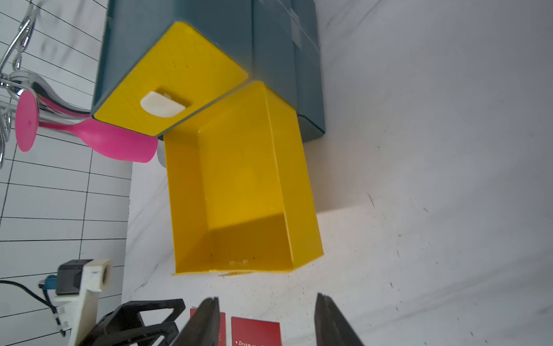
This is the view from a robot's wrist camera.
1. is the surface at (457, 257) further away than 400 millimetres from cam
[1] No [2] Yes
1
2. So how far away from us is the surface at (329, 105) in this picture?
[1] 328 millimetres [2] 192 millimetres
1
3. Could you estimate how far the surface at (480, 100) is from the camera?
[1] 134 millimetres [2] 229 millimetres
2
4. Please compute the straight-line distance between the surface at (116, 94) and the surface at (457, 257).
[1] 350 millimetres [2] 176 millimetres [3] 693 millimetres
1
